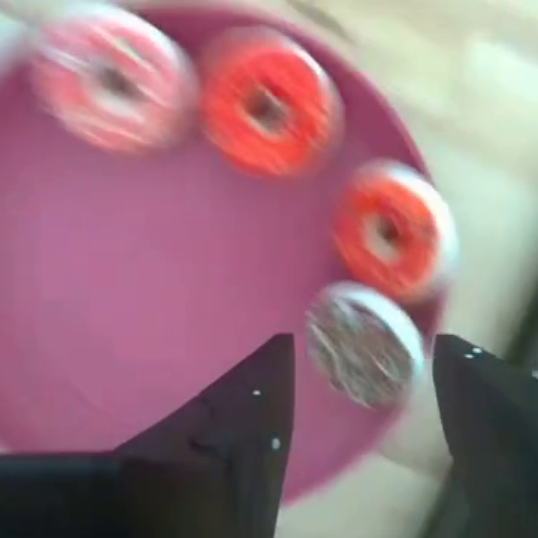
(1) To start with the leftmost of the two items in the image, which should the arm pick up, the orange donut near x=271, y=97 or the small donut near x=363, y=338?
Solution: the orange donut
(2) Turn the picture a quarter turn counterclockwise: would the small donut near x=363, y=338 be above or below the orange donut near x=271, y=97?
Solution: above
